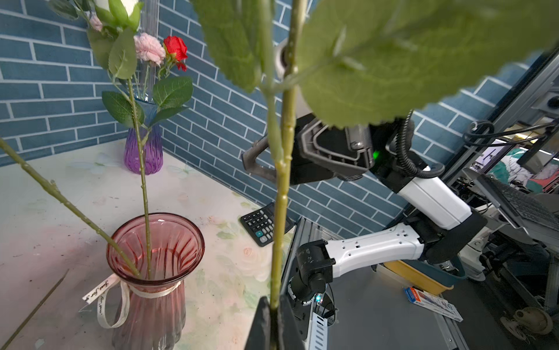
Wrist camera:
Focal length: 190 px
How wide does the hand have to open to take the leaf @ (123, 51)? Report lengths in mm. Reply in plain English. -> Edge to edge, the leaf @ (123, 51) spans 28 millimeters.
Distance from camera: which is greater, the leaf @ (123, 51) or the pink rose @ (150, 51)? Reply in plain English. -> Between the leaf @ (123, 51) and the pink rose @ (150, 51), the object deeper in the scene is the pink rose.
